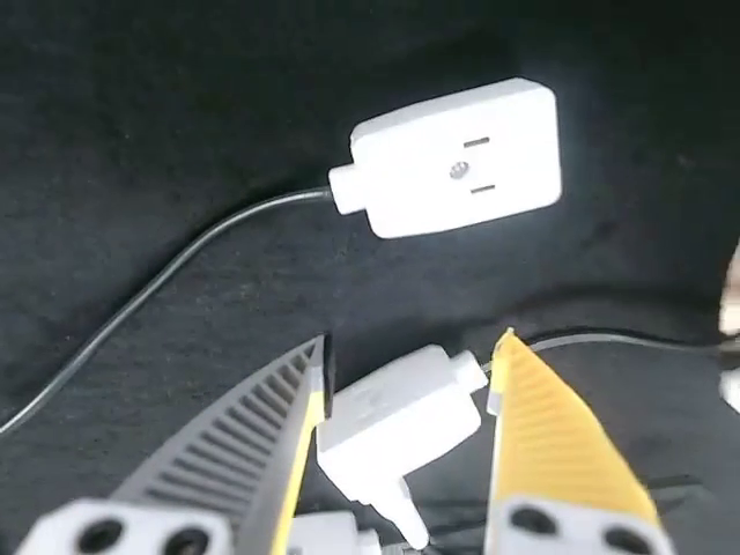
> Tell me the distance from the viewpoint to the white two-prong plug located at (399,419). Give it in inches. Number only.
6.4
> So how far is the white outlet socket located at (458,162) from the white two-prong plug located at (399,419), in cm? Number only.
8.1
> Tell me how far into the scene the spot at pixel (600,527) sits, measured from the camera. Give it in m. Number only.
0.071
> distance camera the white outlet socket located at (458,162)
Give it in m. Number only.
0.128
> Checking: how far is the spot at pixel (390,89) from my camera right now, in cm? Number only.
14.0
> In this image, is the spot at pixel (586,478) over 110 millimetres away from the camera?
no
